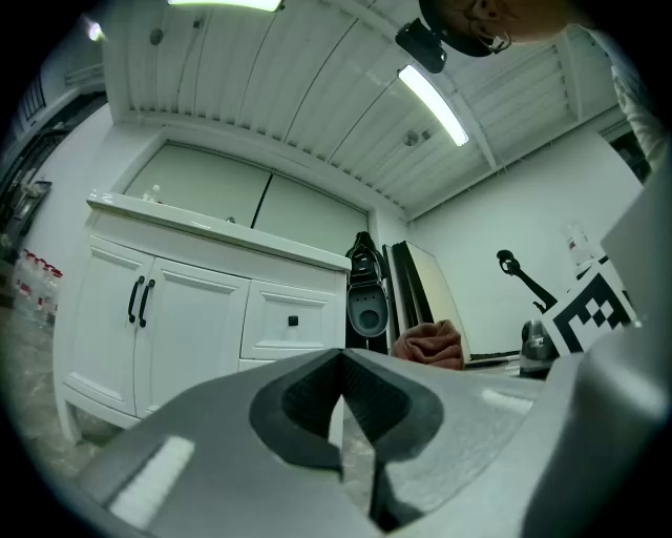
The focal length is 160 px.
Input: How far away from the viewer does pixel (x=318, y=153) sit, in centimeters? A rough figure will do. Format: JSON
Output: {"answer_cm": 206}
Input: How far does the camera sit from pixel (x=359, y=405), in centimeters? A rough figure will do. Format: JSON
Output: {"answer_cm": 8}
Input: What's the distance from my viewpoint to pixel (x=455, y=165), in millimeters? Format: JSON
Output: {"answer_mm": 1857}
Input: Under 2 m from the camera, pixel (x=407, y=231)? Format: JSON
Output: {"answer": false}
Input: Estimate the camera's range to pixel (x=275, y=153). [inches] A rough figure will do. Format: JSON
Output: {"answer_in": 72}
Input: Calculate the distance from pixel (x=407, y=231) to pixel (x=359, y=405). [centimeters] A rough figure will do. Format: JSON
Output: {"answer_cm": 332}
